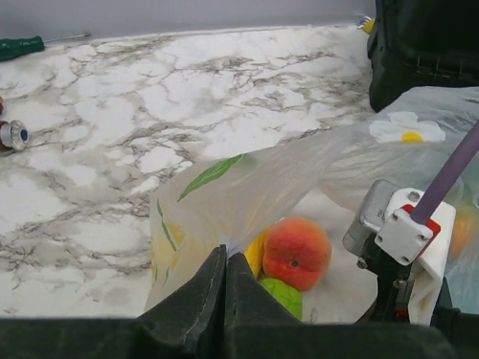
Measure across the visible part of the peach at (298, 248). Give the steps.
Physical span: about 7.0 cm
Edge pixels: (283, 281), (311, 221)
Apparent span = sqrt((311 - 283)^2 + (281 - 221)^2) = 66 px
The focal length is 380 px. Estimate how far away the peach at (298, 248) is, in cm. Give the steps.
Distance = focal length * physical span / apparent span = 380 * 7.0 / 66 = 40.3 cm
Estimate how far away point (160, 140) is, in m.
0.526
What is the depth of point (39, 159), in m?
0.496
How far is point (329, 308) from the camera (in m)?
0.431
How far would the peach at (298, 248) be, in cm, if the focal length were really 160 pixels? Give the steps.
Distance = focal length * physical span / apparent span = 160 * 7.0 / 66 = 17.0 cm
